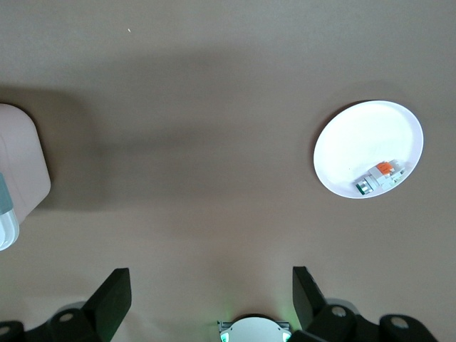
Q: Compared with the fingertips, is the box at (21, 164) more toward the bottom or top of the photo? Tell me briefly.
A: The box at (21, 164) is closer to the top edge than the fingertips.
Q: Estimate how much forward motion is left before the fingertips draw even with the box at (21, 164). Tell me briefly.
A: Something like 29.7 cm.
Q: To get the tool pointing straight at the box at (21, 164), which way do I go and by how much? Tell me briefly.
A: Slide 33.0 cm to the left and 3.9 cm up.
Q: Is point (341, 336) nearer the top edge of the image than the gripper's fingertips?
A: No.
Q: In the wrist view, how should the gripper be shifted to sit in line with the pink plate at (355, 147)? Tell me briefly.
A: 24.1 cm to the right and 6.6 cm up.
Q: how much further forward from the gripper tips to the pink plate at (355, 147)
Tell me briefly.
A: Close to 33.7 cm.
